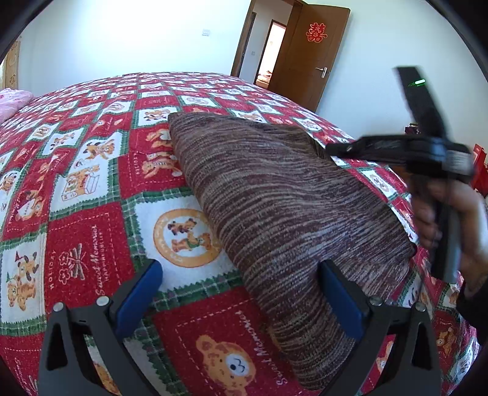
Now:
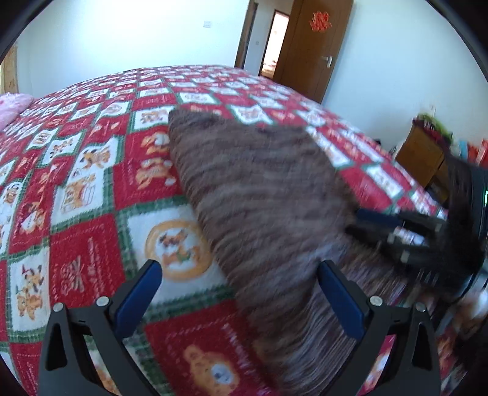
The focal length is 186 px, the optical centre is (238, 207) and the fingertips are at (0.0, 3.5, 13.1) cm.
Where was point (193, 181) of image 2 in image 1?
[195, 173]
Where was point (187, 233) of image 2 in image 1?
[195, 221]
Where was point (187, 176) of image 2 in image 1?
[190, 170]
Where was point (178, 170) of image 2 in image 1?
[182, 164]
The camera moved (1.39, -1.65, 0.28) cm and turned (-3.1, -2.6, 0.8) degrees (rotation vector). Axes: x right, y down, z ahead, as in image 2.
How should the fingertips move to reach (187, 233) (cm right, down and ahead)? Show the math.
Same point in image 1: (195, 221)
Lens distortion: small
Corrected for the turn = (195, 221) rotated by (3.1, 2.6, -0.8) degrees = (204, 211)
Parallax in y = 211 − 233 = -22 px
Pixels from centre = 211 − 207 = 4 px
Depth = (focal length × move down − pixels from centre × move ahead) / parallax = (186 × (-1.65) − 4 × 0.28) / (-22) = (-306.9 − 1.12) / (-22) = -308.02 / (-22) = 14.0 cm
Right of the camera ≈ -4.0 cm
Down from the camera ≈ 2.0 cm
From the fingertips = (right, down, depth) − fingertips = (-4.0, 2.0, 14.0) − (0.0, 3.5, 13.1) = (-4.0, -1.5, 0.9) cm
Between the fingers? maybe
